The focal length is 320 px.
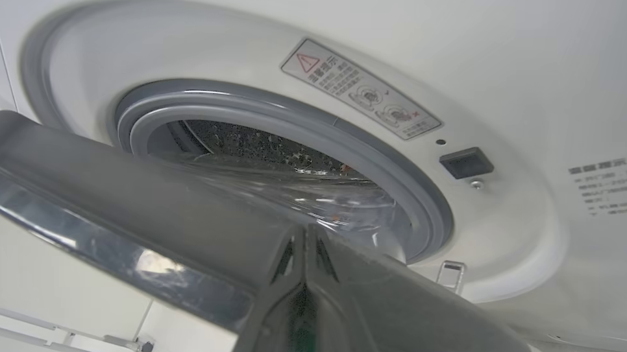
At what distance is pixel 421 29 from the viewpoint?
4.50 inches

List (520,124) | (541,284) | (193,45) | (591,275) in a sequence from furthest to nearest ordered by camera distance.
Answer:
(541,284)
(591,275)
(193,45)
(520,124)

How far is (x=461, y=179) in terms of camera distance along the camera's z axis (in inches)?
7.79

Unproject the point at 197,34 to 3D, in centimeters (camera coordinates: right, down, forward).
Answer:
(-6.1, -7.5, 16.9)

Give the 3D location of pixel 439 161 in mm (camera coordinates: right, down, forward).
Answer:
(74, -8, 193)

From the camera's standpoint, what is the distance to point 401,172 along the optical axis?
0.718ft

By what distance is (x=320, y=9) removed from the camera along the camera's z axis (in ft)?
0.392

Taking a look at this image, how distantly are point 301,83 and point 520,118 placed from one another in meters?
0.106

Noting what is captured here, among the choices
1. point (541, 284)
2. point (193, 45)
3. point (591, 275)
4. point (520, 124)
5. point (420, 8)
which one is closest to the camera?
point (420, 8)

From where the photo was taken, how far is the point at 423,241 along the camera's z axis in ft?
0.965

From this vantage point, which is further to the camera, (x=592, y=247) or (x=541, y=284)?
(x=541, y=284)

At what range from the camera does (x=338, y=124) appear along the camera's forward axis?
0.645ft

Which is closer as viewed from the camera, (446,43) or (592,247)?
(446,43)

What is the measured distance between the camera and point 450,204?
0.230 metres

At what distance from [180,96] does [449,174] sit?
0.184 meters

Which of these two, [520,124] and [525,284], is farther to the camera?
[525,284]

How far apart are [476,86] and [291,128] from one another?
0.114m

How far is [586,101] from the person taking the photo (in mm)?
117

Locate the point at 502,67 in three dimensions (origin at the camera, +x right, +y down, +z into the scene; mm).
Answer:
(68, -39, 116)

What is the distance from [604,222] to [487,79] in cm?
11.4

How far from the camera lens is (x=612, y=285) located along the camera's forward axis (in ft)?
0.706

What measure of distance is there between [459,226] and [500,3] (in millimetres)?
187
